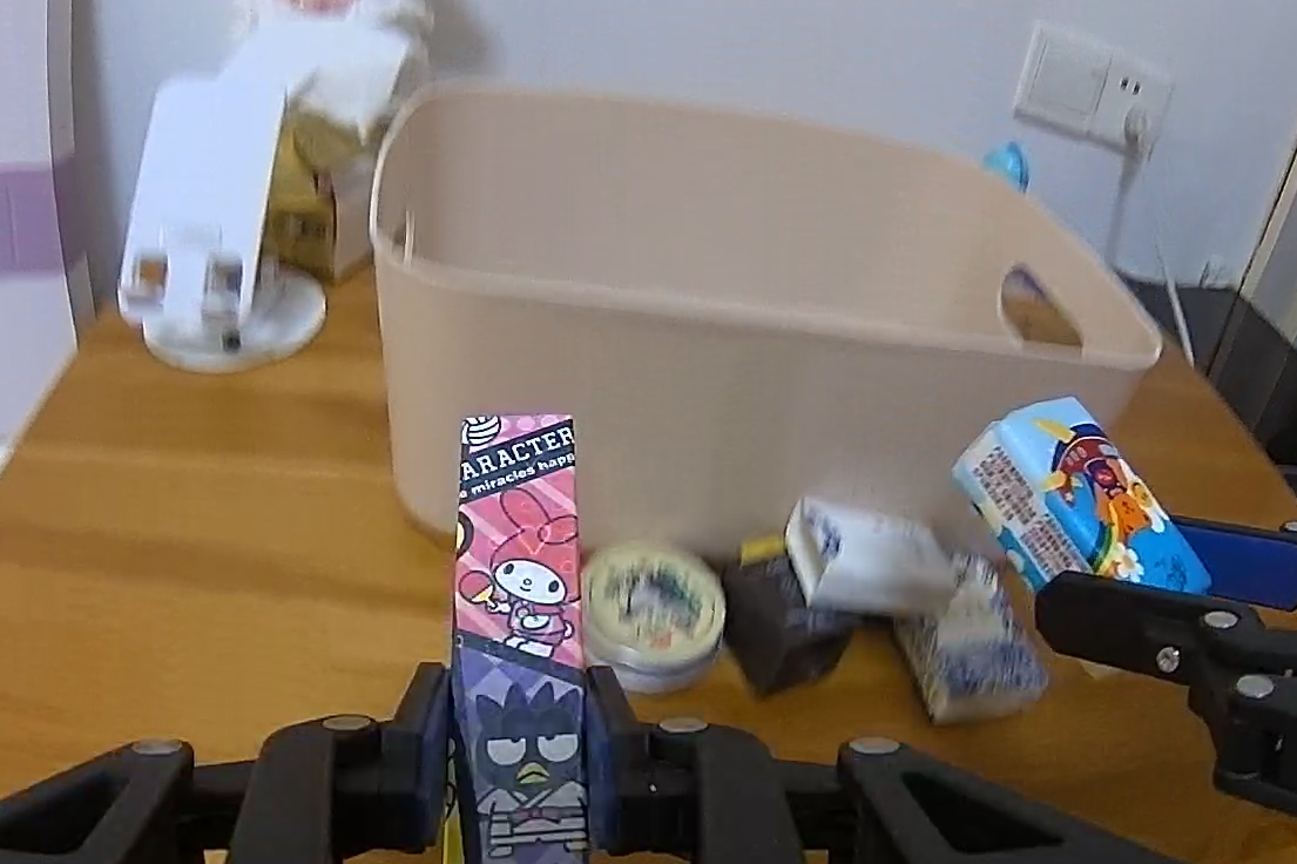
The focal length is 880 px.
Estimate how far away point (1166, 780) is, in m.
0.258
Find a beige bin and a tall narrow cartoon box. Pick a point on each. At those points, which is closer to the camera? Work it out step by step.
Beige bin: pixel (605, 268), depth: about 44.0 cm
Tall narrow cartoon box: pixel (519, 776), depth: about 13.0 cm
Compare the depths: 13.0 < 44.0
Closer to the camera: tall narrow cartoon box
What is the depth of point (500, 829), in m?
0.127
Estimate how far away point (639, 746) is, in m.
0.110
